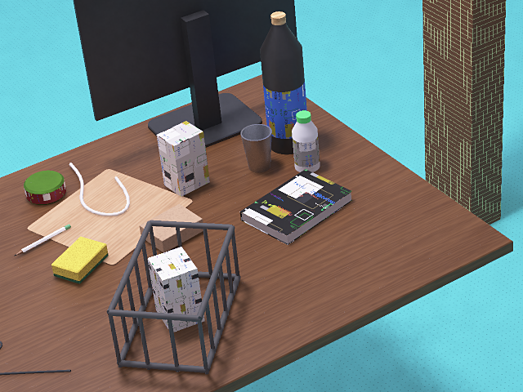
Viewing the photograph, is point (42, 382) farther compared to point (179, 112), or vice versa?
point (179, 112)

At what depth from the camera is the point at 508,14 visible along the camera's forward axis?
4.954m

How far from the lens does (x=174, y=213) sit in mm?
2640

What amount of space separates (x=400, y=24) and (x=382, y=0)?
0.209 meters

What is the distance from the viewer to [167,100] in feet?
15.234

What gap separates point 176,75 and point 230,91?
24.9 cm

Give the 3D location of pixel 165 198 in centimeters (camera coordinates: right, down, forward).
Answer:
(-19.8, 0.4, 274.0)

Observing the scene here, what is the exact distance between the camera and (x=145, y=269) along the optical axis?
8.073 feet

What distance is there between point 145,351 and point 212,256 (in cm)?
33.4

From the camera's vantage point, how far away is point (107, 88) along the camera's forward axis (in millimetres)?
2783

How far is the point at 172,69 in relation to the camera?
111.98 inches

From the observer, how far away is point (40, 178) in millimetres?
2781

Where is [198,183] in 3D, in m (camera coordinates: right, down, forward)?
(-0.130, -0.026, 2.754)

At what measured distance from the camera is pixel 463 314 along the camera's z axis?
11.762 ft

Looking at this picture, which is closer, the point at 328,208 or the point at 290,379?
the point at 328,208

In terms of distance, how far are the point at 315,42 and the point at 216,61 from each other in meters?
2.041

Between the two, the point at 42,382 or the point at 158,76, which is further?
the point at 158,76

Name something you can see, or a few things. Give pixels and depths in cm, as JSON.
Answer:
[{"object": "sponge", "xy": [79, 260], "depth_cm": 254.1}, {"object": "pencil", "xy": [44, 239], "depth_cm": 264.5}]
